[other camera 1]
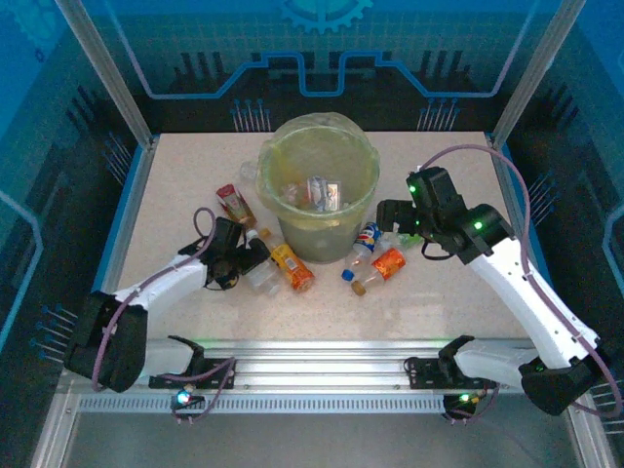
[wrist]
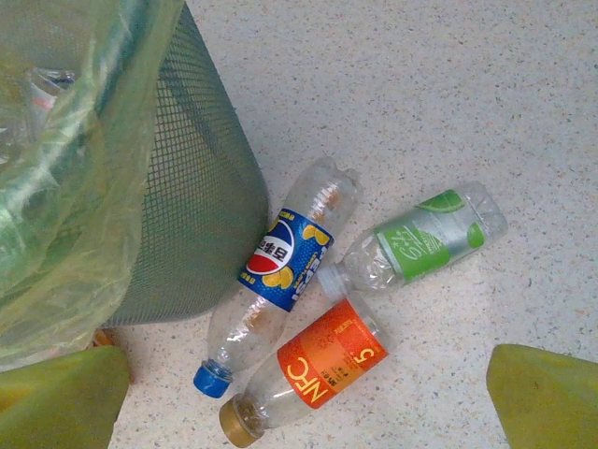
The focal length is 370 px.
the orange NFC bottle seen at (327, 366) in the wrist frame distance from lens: 28.1cm
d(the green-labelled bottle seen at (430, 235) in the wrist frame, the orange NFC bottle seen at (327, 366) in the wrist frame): 13.3cm
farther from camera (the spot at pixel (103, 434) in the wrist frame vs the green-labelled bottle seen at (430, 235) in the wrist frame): the green-labelled bottle seen at (430, 235) in the wrist frame
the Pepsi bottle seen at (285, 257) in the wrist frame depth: 31.0cm
